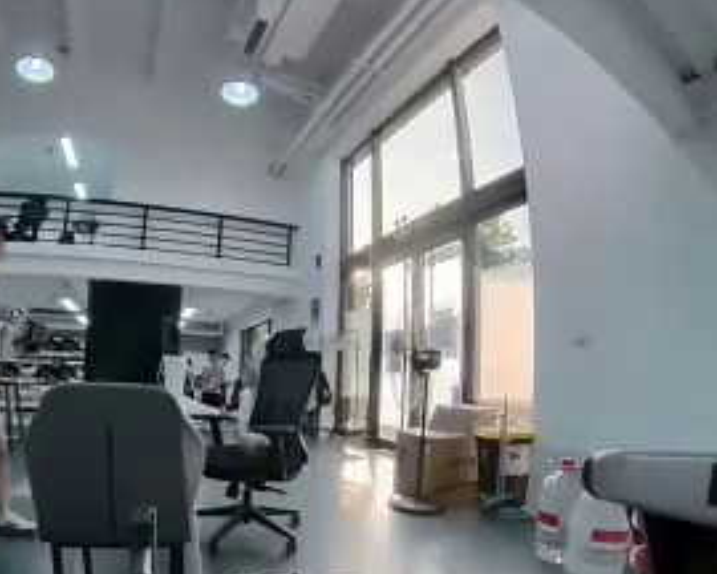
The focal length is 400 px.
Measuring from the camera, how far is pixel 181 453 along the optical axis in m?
0.807

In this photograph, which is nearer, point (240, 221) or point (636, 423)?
point (636, 423)

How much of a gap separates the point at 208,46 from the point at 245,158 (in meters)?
1.883

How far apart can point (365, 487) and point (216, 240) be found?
4765 mm

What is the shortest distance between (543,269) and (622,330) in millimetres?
763

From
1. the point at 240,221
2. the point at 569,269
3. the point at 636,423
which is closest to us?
the point at 636,423

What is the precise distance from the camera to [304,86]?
19.182ft

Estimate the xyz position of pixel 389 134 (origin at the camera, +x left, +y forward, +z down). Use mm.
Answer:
(-453, 5668, -2103)

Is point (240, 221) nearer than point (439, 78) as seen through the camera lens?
No

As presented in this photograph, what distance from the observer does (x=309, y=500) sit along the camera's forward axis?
8.132 feet

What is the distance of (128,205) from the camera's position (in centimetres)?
567.1

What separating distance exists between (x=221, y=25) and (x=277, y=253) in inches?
140.96

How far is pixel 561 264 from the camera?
290.5 centimetres

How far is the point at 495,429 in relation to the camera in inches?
113.73

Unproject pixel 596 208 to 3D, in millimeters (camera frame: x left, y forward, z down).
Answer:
(-1619, 2722, -574)

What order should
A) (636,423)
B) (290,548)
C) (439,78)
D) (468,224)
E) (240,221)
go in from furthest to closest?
(240,221) > (439,78) > (468,224) > (636,423) > (290,548)

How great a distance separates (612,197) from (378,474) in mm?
2849

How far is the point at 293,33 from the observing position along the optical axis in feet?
15.980

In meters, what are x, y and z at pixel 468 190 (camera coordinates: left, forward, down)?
(-1.112, 4.192, -0.986)

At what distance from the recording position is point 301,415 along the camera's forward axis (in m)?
1.923

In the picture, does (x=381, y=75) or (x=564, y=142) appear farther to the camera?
(x=381, y=75)

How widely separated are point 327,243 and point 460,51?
3040mm

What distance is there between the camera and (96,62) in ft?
17.657
